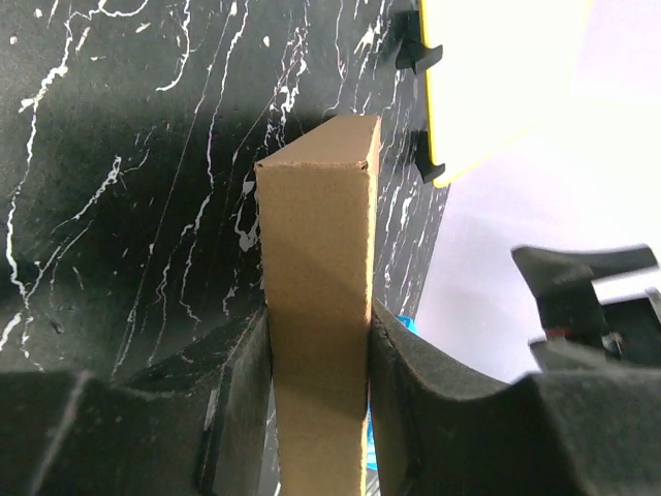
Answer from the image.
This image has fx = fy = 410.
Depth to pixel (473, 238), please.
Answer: approximately 738 millimetres
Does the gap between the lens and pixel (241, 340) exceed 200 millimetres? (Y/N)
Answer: N
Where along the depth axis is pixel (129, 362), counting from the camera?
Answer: approximately 172 millimetres
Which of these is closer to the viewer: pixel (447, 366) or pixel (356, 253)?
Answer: pixel (447, 366)
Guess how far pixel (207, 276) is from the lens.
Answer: approximately 204 millimetres
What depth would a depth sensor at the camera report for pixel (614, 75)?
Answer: approximately 635 millimetres
